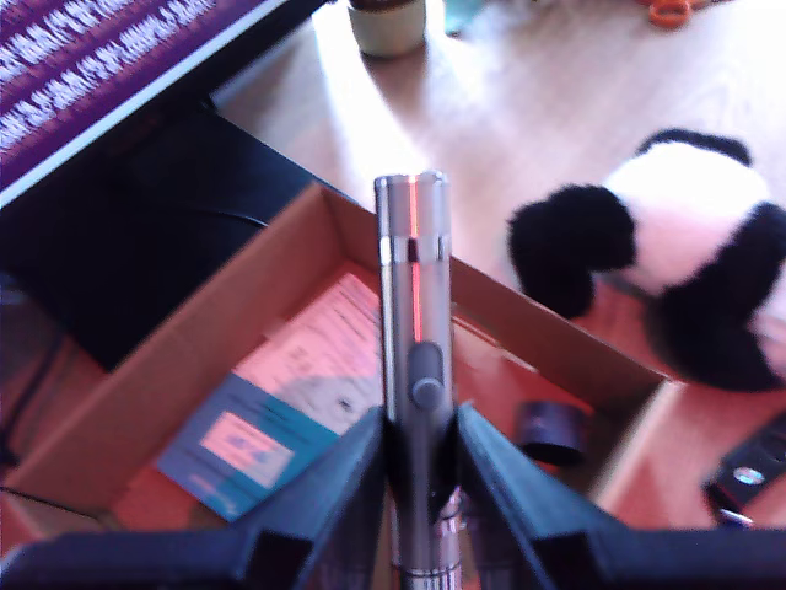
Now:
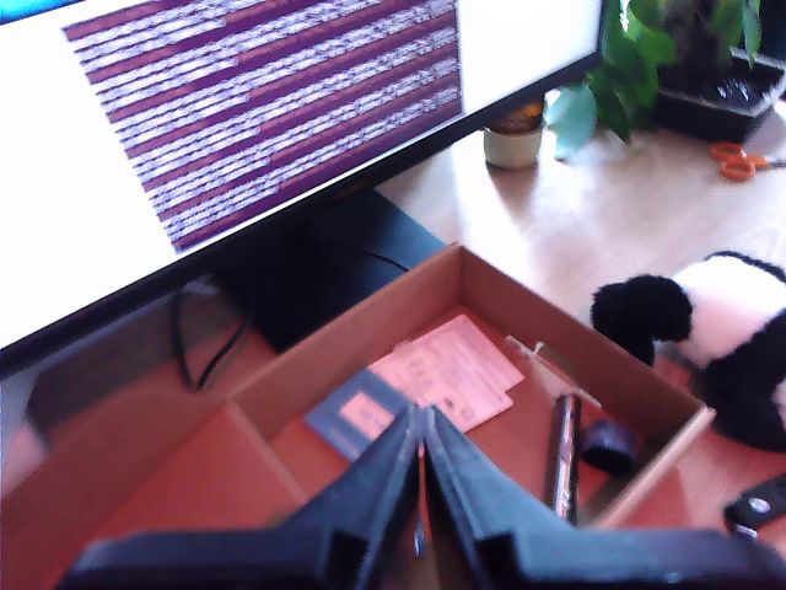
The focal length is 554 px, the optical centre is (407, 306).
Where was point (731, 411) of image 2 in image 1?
[698, 352]
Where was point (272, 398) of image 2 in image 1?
[88, 461]
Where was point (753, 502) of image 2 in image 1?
[741, 474]
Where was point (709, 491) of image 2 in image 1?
[681, 462]
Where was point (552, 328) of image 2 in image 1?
[458, 285]
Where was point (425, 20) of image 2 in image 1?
out of view
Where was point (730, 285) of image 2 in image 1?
[682, 187]
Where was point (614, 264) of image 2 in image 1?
[533, 169]
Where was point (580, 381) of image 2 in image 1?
[506, 344]
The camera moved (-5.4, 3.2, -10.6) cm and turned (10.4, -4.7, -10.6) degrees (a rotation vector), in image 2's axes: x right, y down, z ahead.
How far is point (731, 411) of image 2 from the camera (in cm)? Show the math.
Same point in image 1: (698, 352)
Lens distortion: small
Corrected for the turn = (698, 352) rotated by (-10.4, 4.7, 10.6) degrees = (748, 524)
Parallax in y = 524 − 411 = 113 px
Pixels from centre = 524 − 306 = 218 px
Depth = (focal length × move down − pixels from centre × move ahead) ÷ parallax = (554 × 3.2 − 218 × (-10.6)) ÷ 113 = (1772.8 − (-2310.8)) ÷ 113 = 4083.6 ÷ 113 = 36.1 cm
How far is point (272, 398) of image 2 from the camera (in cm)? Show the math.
Same point in image 1: (88, 461)
Lens distortion: small
Corrected for the turn = (88, 461) rotated by (-10.4, 4.7, 10.6) degrees = (97, 506)
Parallax in x = 97 − 272 = -175 px
Pixels from centre = 97 − 407 = -310 px
Depth = (focal length × move right − pixels from centre × move ahead) ÷ parallax = (554 × (-5.4) − (-310) × (-10.6)) ÷ (-175) = (-2991.6 − 3286) ÷ (-175) = -6277.6 ÷ (-175) = 35.9 cm
